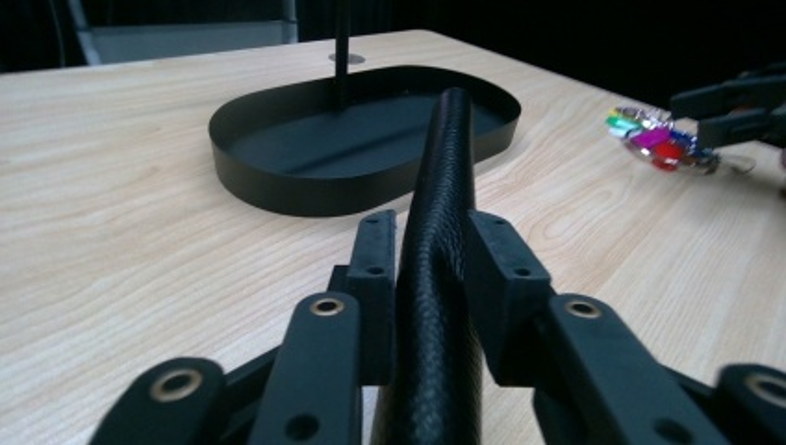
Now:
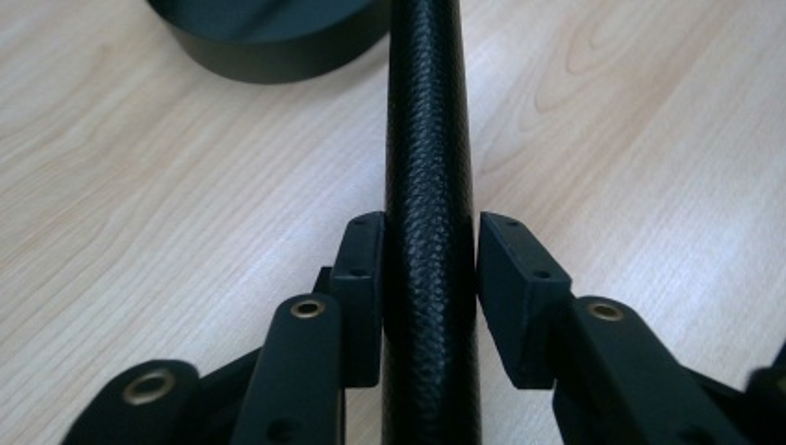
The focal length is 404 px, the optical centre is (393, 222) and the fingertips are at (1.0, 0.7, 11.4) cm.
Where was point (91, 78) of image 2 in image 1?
[133, 184]
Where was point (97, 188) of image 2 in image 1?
[94, 258]
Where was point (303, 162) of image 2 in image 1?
[298, 272]
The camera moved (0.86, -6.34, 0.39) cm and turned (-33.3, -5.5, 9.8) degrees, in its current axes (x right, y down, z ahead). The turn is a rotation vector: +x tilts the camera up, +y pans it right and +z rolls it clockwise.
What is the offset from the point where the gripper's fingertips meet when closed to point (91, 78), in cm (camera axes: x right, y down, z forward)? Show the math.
Same point in image 1: (133, 184)
Lens distortion: small
With the camera's turn undone = (133, 184) rotated by (33.3, 5.5, -9.8) degrees = (111, -31)
Disparity in y = -31 - 78 = -109 px
Pixels from centre = -31 - 222 = -253 px
Depth = (focal length * move down - pixels from centre * move ahead) / disparity = (404 * (-6.34) - (-253) * 0.39) / (-109) = (-2561.36 - (-98.67)) / (-109) = -2462.69 / (-109) = 22.6 cm
Right of the camera: about -17.1 cm
Down from the camera: about -8.2 cm
Offset = (right, down, depth) - fingertips = (-17.1, -8.2, 22.6) - (1.0, 0.7, 11.4) = (-18.1, -8.9, 11.2) cm
Between the fingers? no
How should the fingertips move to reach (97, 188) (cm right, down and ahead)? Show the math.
Same point in image 1: (94, 258)
Lens distortion: small
With the camera's turn undone = (94, 258) rotated by (33.3, 5.5, -9.8) degrees = (118, 65)
Disparity in y = 65 - 188 = -123 px
Pixels from centre = 65 - 222 = -157 px
Depth = (focal length * move down - pixels from centre * move ahead) / disparity = (404 * (-6.34) - (-157) * 0.39) / (-123) = (-2561.36 - (-61.23)) / (-123) = -2500.13 / (-123) = 20.3 cm
Right of the camera: about -15.1 cm
Down from the camera: about -1.8 cm
Offset = (right, down, depth) - fingertips = (-15.1, -1.8, 20.3) - (1.0, 0.7, 11.4) = (-16.1, -2.5, 8.9) cm
Between the fingers? no
